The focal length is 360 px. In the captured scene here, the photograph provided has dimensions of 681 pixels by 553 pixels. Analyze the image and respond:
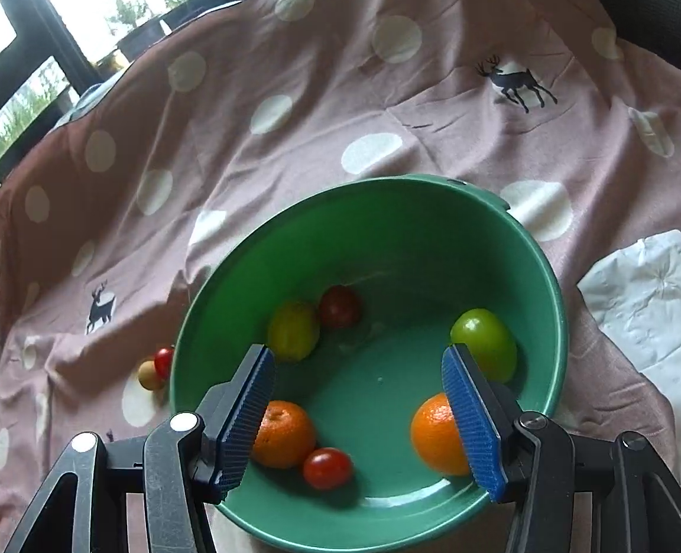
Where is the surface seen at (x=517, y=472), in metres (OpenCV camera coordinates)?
(0.038, 0.044, 0.065)

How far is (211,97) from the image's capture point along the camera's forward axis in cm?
46.3

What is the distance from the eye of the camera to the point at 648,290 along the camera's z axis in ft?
0.583

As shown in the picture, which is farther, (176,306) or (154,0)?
(154,0)

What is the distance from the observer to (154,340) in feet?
1.029

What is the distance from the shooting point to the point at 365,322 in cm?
24.8

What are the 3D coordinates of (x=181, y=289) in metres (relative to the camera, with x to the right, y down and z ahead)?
(-0.141, 0.012, 0.303)

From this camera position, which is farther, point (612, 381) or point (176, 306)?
point (176, 306)

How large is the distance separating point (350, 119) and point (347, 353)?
296mm

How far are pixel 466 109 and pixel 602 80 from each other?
18.9 cm

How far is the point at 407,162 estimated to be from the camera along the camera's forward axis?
0.323 metres

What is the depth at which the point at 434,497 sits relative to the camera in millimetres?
161

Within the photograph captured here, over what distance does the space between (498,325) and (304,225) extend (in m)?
0.136

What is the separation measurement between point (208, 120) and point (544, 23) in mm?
470

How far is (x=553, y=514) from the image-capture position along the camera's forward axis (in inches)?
1.85

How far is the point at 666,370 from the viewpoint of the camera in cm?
14.5

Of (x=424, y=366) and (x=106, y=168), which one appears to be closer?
(x=424, y=366)

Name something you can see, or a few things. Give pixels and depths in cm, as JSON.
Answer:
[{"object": "green fruit", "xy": [485, 341], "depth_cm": 17.9}, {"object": "yellow-green fruit", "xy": [293, 329], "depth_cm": 23.3}]
